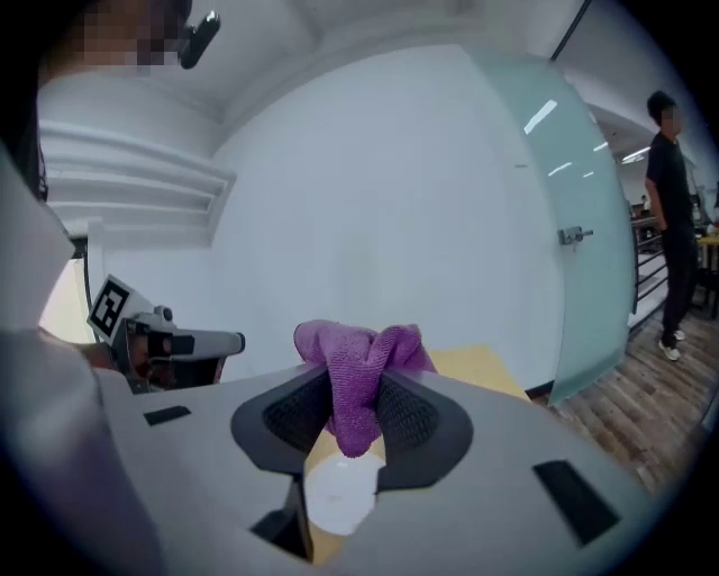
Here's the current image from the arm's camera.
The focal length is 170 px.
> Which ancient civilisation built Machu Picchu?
Machu Picchu was built by the Inca in the 15th century.
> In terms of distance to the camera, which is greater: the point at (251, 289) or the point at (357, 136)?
the point at (251, 289)
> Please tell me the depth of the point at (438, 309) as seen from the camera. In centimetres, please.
82.4 cm
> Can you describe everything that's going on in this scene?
Your gripper is holding a purple cloth over a table with a white round object on it, facing a plain white wall. To the left is another gripper device with a black-and-white marker, close to a person at the edge of the view. On the right, a person in dark clothes stands on a wooden floor beyond a frosted glass door.
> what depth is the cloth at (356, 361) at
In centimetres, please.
10.0 cm
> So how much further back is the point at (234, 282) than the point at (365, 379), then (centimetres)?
112.5 cm
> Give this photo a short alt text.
A black-jawed gripper holds a purple cloth above a table in a white-walled room.
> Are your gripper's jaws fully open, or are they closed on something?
They are closed on a piece of purple fabric.
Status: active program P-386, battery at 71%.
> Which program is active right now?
The active program is P-386.
